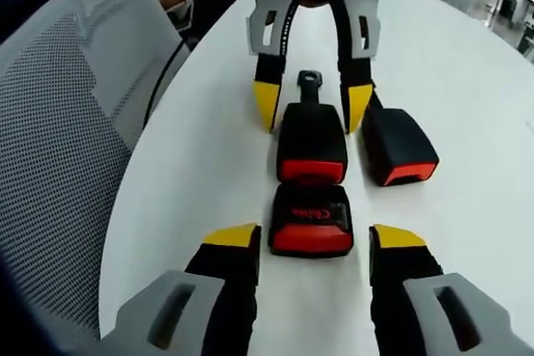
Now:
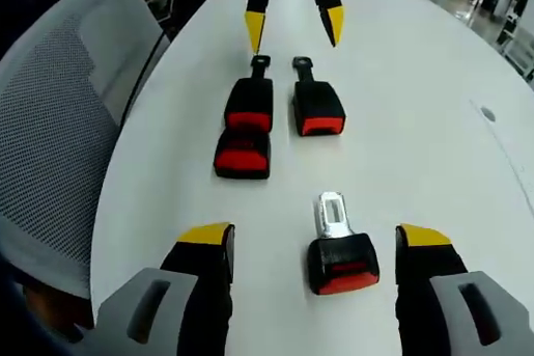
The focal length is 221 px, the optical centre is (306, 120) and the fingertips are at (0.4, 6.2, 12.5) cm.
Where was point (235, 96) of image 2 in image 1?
[290, 130]
